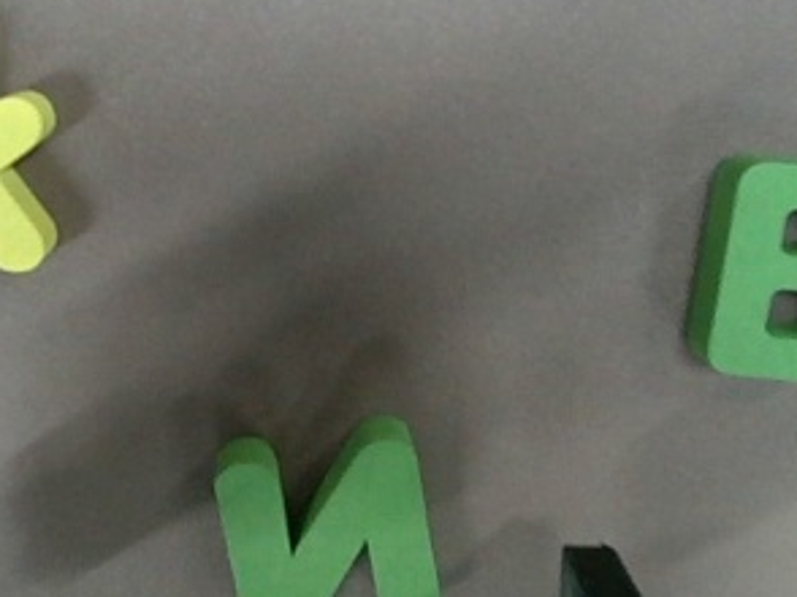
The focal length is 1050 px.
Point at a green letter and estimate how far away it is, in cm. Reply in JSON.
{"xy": [367, 506], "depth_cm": 15.0}
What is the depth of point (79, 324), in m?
0.15
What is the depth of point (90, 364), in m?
0.15
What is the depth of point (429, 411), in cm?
15.6
